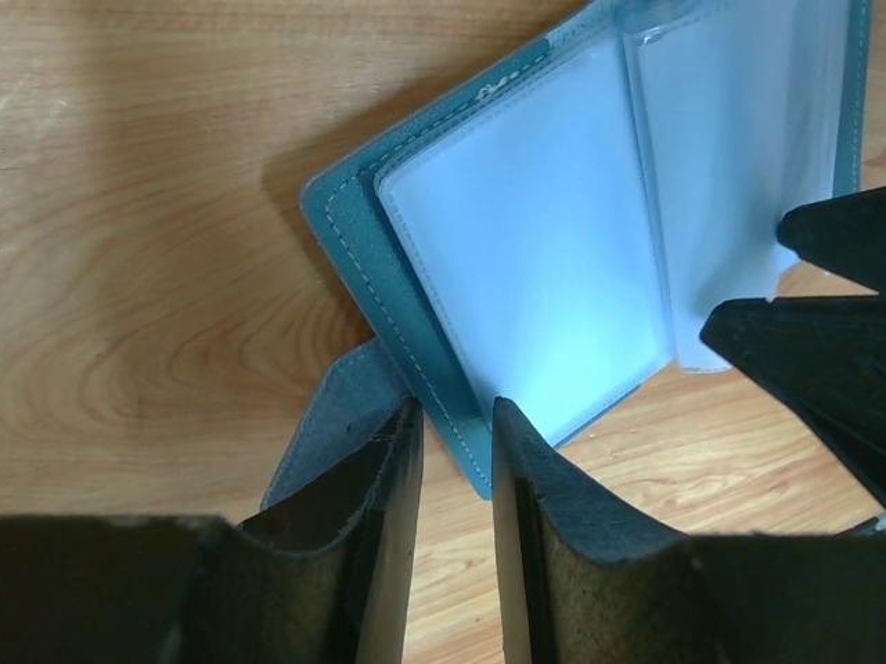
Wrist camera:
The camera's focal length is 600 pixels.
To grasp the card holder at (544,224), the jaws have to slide right.
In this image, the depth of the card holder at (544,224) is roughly thirteen centimetres.
